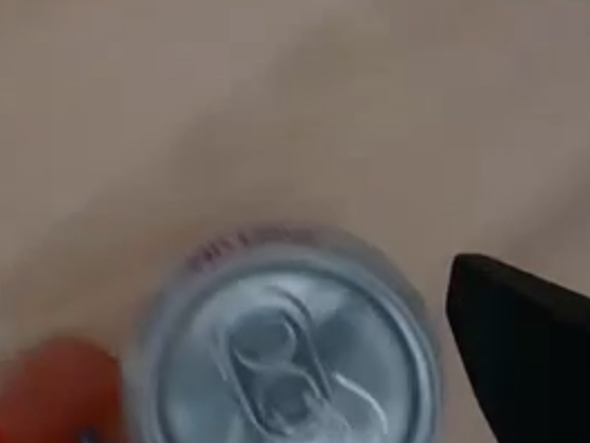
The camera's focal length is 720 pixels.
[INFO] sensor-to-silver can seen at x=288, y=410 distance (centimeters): 13.3
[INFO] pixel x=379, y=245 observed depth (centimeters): 26.2
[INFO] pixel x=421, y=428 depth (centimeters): 13.6
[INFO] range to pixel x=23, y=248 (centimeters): 24.6
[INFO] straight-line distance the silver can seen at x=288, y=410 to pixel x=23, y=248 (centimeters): 14.9
